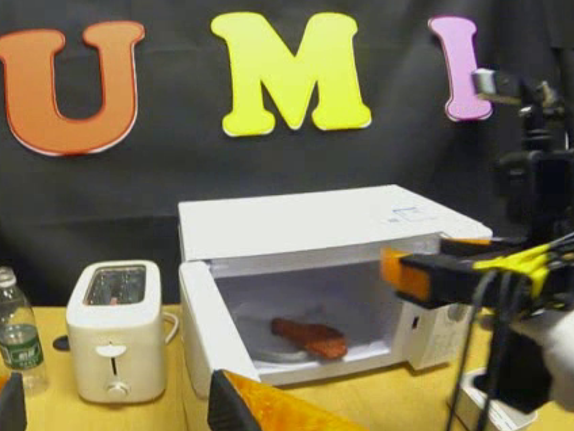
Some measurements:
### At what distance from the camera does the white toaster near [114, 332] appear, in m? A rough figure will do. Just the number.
0.45

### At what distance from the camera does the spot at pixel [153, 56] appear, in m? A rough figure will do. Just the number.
0.76

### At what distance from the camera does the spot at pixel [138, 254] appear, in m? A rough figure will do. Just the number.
0.81

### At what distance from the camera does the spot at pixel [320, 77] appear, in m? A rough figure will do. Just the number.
0.89

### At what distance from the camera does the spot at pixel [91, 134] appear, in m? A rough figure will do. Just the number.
0.74

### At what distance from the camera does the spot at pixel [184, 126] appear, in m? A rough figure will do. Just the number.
0.81

